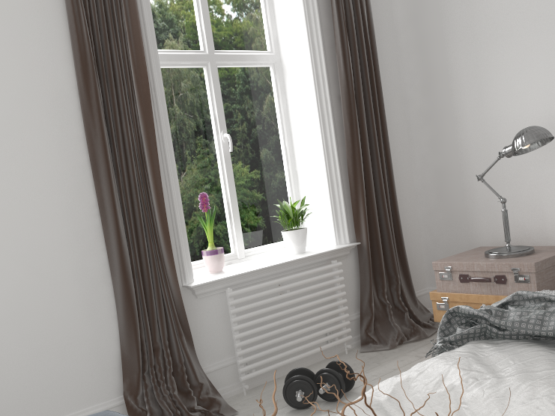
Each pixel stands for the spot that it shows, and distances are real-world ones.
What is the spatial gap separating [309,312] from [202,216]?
2.87 feet

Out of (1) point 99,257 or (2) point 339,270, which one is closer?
(1) point 99,257

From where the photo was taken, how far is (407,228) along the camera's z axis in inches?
187

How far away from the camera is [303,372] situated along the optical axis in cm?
344

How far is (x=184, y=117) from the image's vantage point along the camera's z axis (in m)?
4.03

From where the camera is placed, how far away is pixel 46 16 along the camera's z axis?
3155 millimetres

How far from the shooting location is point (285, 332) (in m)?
3.98

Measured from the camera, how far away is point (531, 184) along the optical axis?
4.14m

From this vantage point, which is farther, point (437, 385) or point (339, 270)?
point (339, 270)

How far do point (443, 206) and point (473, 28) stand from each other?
1191mm

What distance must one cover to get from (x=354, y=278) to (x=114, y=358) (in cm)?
176

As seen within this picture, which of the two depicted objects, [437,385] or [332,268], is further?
[332,268]

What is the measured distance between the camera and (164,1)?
3.99 meters

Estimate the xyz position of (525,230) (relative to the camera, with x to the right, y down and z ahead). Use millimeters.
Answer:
(1570, 141, 4211)

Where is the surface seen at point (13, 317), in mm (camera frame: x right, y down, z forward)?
(-1189, 495, 2971)

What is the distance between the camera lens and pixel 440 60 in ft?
14.9

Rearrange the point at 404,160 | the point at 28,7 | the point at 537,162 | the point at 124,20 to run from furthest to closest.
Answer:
the point at 404,160, the point at 537,162, the point at 124,20, the point at 28,7

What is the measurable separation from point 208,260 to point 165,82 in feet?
3.55

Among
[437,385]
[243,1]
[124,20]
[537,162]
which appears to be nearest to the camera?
[437,385]

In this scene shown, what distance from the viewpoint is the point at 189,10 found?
4094 mm

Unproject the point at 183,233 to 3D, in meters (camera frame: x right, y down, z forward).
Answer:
(-0.51, 0.14, 3.59)

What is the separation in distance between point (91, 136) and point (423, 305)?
264 centimetres

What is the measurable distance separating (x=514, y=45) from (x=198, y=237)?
2.26 metres
